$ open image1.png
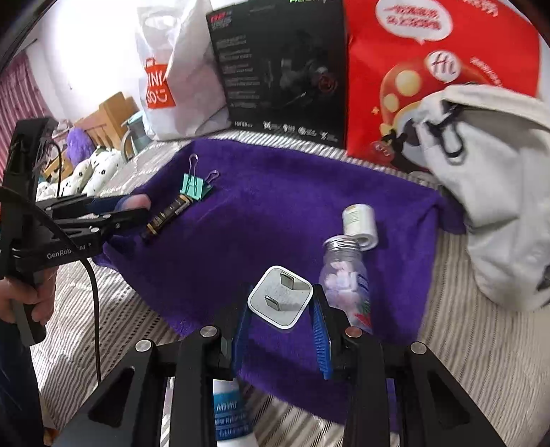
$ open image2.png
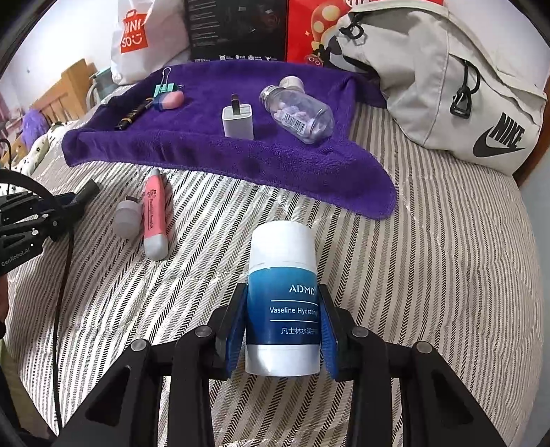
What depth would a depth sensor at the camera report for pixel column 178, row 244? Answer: That's 14.1 centimetres.
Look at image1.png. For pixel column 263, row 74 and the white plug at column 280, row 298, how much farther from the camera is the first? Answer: 16.3 centimetres, approximately.
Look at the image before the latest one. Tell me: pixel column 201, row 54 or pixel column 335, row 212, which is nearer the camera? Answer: That would be pixel column 335, row 212.
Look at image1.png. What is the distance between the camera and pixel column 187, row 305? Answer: 17.5 centimetres or so.
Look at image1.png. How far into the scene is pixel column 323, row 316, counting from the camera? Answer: 8.6 centimetres.
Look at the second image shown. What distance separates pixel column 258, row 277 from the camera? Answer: About 10.0 centimetres.
